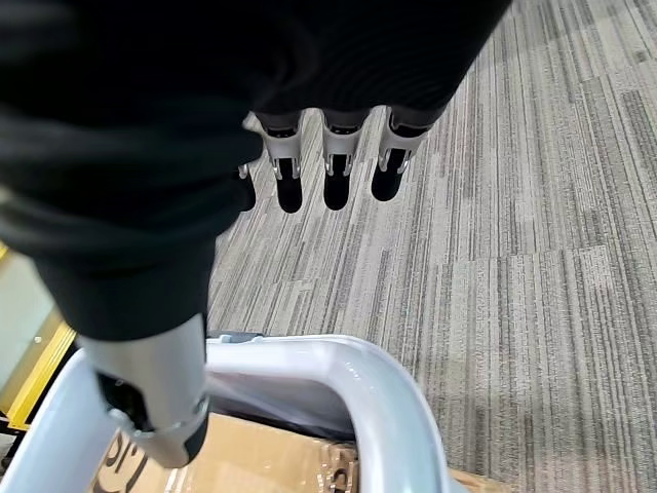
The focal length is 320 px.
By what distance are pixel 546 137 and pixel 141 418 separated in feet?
2.596

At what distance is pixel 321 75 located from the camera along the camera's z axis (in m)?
0.069

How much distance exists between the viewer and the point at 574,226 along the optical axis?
50.7 cm

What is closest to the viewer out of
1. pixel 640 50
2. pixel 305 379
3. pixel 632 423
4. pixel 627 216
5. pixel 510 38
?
pixel 305 379

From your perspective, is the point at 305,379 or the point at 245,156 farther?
the point at 305,379

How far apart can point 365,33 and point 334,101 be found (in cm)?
1.8

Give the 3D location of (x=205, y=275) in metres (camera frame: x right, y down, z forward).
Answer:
(-0.021, 0.003, 0.064)

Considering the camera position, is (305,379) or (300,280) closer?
(305,379)

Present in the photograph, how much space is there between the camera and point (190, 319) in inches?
2.55

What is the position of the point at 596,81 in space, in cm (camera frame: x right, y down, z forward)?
(55.3, -35.2, 62.5)

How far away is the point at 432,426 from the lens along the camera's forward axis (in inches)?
3.85

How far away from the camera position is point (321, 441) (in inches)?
5.61

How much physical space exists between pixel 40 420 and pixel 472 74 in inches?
41.75

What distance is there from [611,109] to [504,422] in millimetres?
583

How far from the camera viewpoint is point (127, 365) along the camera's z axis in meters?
0.062

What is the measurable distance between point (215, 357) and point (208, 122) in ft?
0.489

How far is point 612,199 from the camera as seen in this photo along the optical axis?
0.496 metres

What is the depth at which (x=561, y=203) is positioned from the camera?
0.539 m

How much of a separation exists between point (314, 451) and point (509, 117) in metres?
0.816

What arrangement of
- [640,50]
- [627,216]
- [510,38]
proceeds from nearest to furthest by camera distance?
[627,216] → [640,50] → [510,38]

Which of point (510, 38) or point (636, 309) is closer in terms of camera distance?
point (636, 309)

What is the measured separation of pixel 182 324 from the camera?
6.3cm

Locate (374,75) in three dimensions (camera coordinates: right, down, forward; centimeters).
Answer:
(1.3, -4.1, 7.1)
